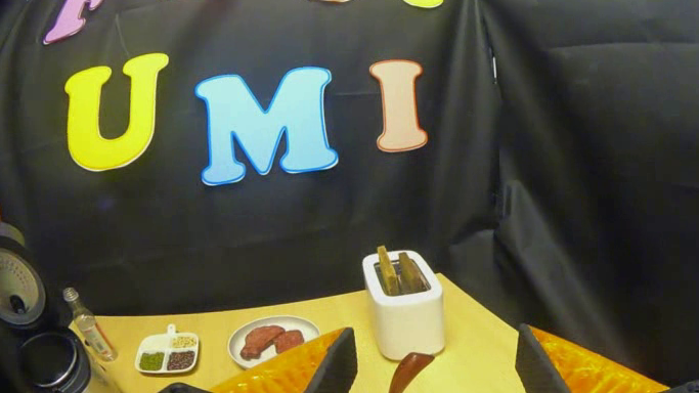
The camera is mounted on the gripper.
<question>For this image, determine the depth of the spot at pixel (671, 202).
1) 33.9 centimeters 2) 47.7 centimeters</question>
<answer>2)</answer>
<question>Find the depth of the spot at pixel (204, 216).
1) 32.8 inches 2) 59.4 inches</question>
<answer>1)</answer>
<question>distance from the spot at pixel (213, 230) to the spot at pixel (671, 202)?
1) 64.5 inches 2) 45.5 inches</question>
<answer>2)</answer>
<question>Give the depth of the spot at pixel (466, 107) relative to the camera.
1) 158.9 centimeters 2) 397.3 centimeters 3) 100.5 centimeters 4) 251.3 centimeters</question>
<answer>3)</answer>
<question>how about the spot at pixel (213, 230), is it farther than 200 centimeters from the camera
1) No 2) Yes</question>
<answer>1)</answer>
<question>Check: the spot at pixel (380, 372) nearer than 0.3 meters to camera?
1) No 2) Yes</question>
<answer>1)</answer>
